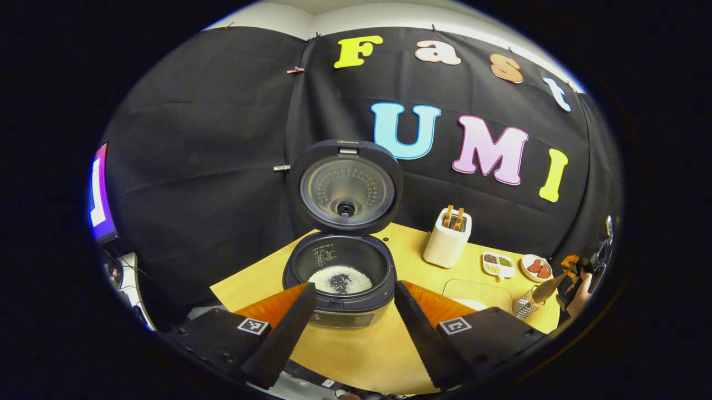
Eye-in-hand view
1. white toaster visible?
yes
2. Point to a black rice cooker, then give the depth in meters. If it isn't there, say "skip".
(339, 303), 0.238 m
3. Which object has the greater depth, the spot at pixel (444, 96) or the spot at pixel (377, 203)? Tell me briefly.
The spot at pixel (444, 96), by depth.
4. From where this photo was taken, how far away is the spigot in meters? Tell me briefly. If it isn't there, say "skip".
skip
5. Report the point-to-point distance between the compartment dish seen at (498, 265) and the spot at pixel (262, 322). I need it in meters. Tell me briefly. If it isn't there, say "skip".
I get 0.762 m.
